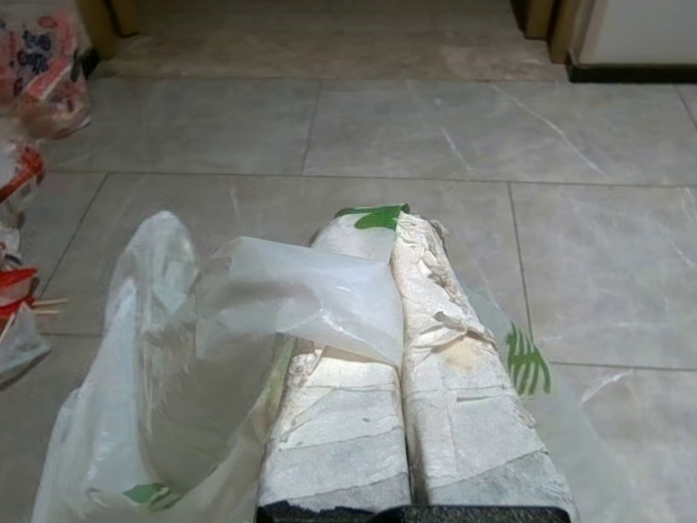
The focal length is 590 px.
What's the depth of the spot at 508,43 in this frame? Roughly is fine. 1514 millimeters
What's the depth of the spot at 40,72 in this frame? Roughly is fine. 1216 millimeters
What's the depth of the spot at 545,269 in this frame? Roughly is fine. 996 millimeters
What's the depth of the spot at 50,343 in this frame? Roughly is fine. 919 millimeters
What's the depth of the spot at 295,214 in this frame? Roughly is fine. 1105 millimeters
